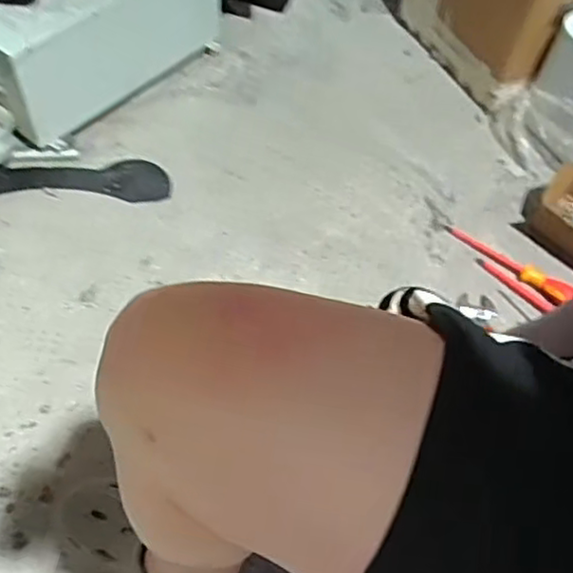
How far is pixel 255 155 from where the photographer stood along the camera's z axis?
114.6 centimetres

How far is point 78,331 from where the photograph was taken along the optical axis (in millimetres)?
977

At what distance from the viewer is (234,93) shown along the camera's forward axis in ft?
3.962

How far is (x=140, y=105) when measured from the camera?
116.0cm

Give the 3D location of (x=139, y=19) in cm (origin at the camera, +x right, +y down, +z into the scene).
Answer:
(-23.2, -42.0, 109.6)

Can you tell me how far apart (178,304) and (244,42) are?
0.982m

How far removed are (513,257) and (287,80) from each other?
0.510 meters

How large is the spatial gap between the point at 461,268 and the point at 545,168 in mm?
276

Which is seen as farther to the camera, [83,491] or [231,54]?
[231,54]

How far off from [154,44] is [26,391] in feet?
1.997

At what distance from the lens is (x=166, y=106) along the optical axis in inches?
46.22

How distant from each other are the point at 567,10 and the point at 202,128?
620 mm

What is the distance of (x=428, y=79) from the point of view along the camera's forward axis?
1268 mm

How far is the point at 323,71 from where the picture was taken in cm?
127.3

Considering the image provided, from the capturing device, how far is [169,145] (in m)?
1.134

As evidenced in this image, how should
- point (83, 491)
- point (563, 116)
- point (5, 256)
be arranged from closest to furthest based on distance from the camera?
point (83, 491) → point (5, 256) → point (563, 116)

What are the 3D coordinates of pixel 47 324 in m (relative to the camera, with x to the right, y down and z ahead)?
(-0.348, 0.057, 0.977)

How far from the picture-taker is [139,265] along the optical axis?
41.09 inches

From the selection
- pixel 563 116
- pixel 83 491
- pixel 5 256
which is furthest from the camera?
pixel 563 116

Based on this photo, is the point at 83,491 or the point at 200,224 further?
the point at 200,224

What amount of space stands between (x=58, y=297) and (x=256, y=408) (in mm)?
708

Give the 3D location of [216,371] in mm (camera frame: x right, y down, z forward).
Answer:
(-39, 47, 370)

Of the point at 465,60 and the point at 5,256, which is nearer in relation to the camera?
the point at 5,256
